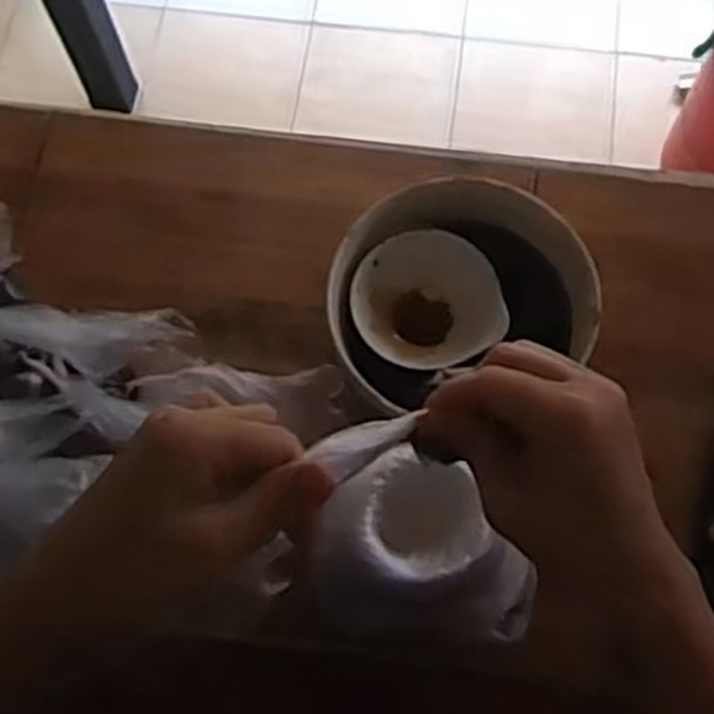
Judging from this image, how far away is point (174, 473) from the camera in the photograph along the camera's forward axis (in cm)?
34.9

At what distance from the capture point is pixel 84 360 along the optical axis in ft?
2.060

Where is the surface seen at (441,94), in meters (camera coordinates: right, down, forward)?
(0.156, -0.485, 1.715)

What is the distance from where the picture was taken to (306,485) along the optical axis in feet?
1.153

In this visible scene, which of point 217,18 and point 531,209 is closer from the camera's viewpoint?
point 531,209

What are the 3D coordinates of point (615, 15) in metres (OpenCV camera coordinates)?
(0.486, -0.642, 1.743)

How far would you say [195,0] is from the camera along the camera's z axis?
70.24 inches

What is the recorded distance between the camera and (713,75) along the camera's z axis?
1.333m

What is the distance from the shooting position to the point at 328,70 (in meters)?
1.729

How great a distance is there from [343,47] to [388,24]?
0.103 metres

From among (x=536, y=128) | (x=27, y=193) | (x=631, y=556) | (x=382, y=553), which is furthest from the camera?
(x=536, y=128)

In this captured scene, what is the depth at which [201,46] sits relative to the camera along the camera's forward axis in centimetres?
177.0

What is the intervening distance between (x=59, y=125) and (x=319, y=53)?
3.420ft

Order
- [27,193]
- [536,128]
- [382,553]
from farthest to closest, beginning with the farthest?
[536,128] → [27,193] → [382,553]

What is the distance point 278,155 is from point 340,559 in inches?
14.86

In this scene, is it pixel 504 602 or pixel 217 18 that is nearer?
pixel 504 602

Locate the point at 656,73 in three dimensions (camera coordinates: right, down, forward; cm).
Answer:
(54.5, -51.5, 168.4)

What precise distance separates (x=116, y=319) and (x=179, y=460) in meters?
0.323

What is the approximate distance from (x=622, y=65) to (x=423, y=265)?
3.993ft

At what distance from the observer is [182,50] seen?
1768 millimetres

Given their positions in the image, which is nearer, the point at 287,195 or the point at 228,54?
the point at 287,195

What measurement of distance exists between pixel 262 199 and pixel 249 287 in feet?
0.292

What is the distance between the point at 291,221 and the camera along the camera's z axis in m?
0.767
